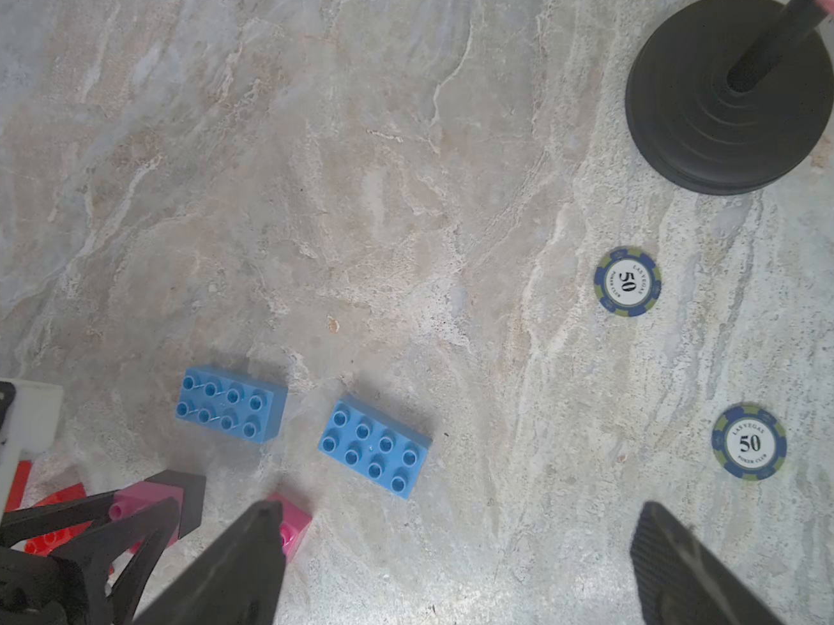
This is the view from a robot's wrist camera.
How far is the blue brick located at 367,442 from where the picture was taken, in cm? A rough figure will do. Roughly 27 centimetres
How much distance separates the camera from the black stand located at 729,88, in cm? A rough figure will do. Roughly 25 centimetres
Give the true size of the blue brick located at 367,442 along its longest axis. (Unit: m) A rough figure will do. Roughly 0.06 metres
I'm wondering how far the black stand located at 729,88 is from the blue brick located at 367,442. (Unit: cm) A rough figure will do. Roughly 29 centimetres
